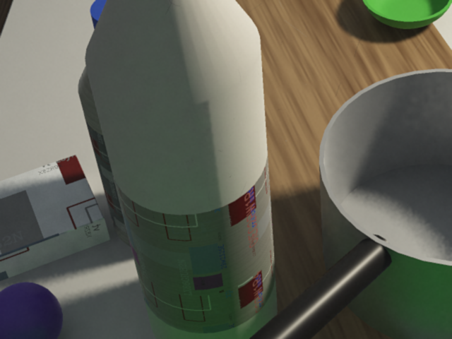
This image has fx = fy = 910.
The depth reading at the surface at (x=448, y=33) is 803 millimetres.
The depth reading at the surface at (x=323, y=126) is 736 millimetres.
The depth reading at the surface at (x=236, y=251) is 515 millimetres.
